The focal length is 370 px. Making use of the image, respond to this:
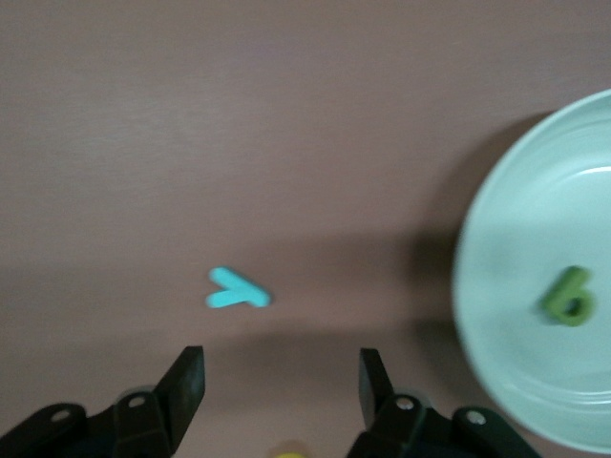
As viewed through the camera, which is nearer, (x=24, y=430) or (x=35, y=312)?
(x=24, y=430)

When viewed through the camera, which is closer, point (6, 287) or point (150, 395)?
point (150, 395)

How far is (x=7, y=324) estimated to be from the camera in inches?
8.52

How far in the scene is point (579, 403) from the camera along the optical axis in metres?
0.217

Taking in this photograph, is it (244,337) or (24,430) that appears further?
(244,337)

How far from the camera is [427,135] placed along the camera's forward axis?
0.208 m

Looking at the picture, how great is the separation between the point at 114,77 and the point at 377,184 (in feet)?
0.520

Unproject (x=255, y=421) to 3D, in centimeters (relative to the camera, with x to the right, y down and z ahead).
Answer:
(-3.2, 11.7, 22.6)

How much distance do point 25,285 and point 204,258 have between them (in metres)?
0.107

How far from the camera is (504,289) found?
0.695 ft

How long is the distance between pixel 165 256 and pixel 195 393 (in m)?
0.093

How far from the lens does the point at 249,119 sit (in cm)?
20.6

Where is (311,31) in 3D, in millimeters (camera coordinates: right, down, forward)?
(2, -110, 202)

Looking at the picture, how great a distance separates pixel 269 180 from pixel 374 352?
0.111m

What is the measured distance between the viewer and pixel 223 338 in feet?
0.721

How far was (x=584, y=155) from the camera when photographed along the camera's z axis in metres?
0.205

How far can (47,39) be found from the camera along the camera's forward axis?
0.656ft
